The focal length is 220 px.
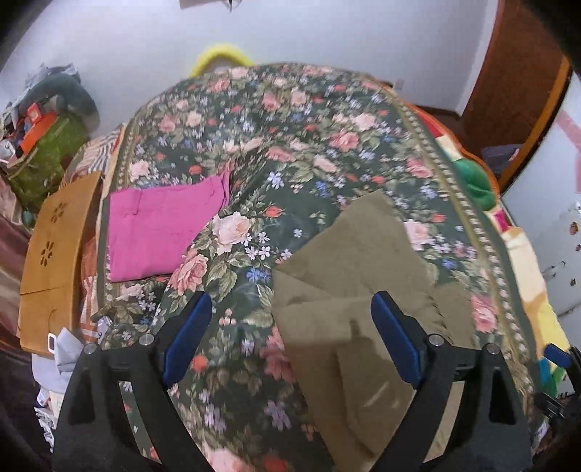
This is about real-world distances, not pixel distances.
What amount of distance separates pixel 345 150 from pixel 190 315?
40.7 centimetres

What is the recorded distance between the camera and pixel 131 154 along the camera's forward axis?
39.9cm

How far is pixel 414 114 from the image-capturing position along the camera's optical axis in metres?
0.42

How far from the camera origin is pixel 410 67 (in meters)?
1.17

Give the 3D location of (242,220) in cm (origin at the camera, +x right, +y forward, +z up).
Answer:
(-6.1, 27.3, 1.7)

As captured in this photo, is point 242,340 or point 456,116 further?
point 456,116

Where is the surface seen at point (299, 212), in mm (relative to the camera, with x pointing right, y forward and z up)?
(10, 270, 26)

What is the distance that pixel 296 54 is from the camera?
3.372ft

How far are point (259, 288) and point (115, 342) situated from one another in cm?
24.6

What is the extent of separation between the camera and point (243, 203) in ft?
0.93

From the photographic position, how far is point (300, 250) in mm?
251

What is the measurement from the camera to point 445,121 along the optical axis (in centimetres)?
154.5

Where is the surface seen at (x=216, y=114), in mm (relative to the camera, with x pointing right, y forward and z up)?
(-179, 461, 287)

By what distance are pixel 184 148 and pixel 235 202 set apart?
0.27 m

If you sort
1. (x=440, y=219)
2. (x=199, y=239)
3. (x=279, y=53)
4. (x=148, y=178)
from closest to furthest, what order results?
(x=199, y=239) < (x=440, y=219) < (x=148, y=178) < (x=279, y=53)

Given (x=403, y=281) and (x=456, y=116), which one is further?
(x=456, y=116)

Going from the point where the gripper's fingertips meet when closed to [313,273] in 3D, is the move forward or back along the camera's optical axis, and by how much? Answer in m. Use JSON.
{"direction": "forward", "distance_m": 0.104}

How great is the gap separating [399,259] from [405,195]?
0.15 metres

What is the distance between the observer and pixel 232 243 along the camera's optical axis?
0.26 meters

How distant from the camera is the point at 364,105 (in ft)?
1.46

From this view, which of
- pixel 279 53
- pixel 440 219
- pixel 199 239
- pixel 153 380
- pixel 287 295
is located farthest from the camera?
pixel 279 53

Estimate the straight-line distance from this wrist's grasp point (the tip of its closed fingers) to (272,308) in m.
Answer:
0.10

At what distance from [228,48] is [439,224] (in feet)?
4.34

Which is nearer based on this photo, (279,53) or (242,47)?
(242,47)

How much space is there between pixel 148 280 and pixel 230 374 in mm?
216

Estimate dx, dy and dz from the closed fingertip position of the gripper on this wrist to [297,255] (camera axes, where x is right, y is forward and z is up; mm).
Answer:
(7, 117, 12)

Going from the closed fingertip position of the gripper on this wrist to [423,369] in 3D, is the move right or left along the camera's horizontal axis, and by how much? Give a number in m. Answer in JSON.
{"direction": "right", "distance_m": 0.046}
